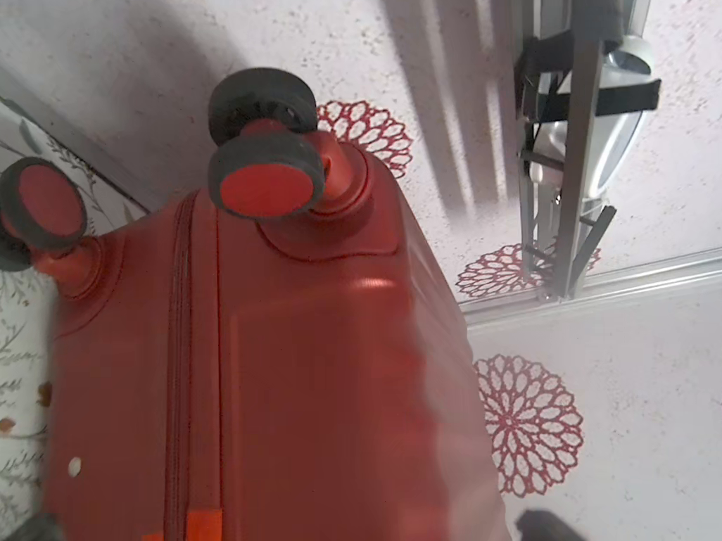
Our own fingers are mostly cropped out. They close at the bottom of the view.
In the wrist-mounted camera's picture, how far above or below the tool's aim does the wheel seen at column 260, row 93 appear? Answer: 5.7 cm up.
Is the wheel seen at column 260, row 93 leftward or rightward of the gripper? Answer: Left.
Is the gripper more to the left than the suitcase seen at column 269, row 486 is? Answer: No.
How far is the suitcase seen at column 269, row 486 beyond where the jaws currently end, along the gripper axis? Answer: 8.3 cm.
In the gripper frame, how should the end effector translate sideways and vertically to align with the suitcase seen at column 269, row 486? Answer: 1.6 cm left; 8.7 cm down.
